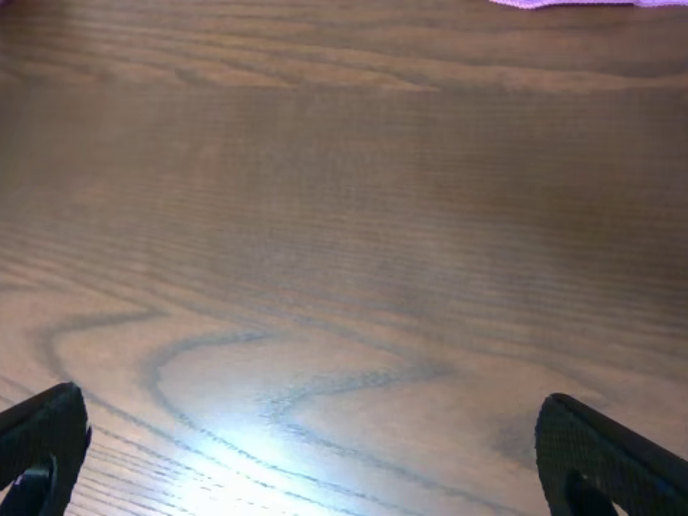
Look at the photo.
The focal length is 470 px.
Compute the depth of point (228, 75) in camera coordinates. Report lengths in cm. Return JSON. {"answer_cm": 35.3}
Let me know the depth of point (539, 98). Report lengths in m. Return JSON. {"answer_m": 0.302}
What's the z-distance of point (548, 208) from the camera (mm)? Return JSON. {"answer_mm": 285}
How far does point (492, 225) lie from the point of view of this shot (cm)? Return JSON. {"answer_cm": 29.0}
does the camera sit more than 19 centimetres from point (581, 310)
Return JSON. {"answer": true}
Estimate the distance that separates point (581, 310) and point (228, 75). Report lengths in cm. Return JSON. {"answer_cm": 29.2}
